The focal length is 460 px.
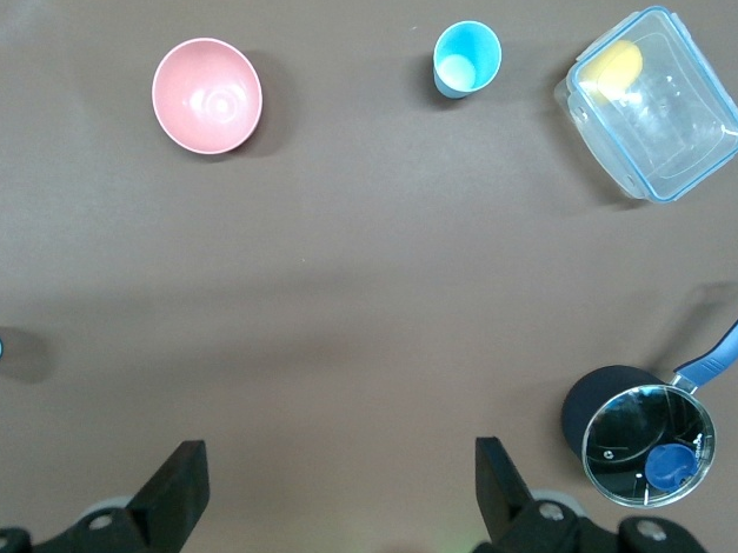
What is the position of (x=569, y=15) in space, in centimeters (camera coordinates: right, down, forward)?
(25.5, -33.2, 57.3)

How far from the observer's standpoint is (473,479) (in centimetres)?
68.1

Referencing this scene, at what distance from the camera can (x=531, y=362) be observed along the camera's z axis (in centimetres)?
64.9

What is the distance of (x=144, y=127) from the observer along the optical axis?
1.998 feet

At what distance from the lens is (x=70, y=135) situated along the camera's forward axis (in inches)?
24.13

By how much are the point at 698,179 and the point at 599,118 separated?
14.3cm

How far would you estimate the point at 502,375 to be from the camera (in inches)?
25.71

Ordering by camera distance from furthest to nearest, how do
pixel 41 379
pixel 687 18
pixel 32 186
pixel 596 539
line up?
pixel 41 379 → pixel 32 186 → pixel 687 18 → pixel 596 539

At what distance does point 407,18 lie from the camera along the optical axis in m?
0.58

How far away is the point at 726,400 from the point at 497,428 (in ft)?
1.10

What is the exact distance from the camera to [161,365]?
2.175ft

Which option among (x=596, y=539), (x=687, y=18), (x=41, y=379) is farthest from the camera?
(x=41, y=379)

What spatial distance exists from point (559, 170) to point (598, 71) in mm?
126

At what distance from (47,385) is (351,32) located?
663 millimetres

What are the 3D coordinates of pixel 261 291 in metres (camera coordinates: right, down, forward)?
(-0.150, 0.021, 0.641)

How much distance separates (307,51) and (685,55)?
1.484 ft

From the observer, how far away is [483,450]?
0.14 meters

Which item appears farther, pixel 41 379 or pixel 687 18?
pixel 41 379

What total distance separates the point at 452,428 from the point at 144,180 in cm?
56.0

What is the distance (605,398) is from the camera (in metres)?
0.58

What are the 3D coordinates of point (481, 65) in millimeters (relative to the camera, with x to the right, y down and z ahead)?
(139, -260, 557)

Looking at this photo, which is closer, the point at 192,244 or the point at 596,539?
the point at 596,539
